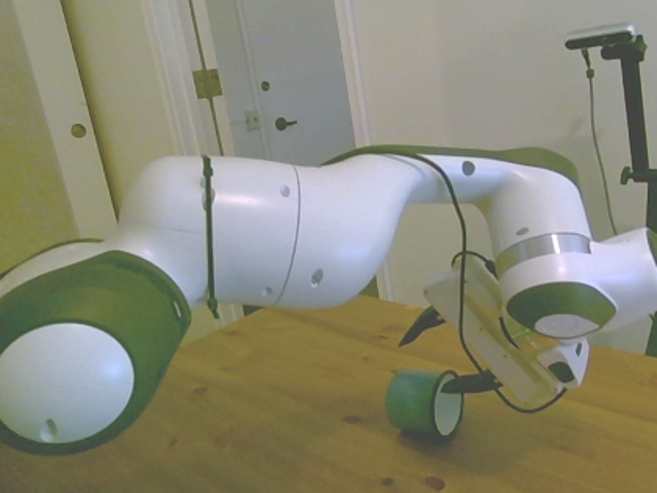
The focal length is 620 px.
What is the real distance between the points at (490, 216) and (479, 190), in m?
0.031
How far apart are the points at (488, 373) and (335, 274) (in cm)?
38.9
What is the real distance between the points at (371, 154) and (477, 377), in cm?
37.8
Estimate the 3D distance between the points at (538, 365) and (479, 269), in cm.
12.4
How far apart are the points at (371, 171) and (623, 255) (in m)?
0.246
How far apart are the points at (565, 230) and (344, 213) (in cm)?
22.0
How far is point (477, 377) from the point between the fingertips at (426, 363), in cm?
7.5
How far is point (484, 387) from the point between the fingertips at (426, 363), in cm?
8.3
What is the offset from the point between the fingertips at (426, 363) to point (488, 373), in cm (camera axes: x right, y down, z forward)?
7.4, -0.1, -5.1
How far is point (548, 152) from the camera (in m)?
0.592
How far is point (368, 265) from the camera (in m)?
0.443
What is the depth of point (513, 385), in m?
0.731
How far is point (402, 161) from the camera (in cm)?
51.2
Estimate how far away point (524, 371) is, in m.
0.713
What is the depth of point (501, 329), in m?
0.684
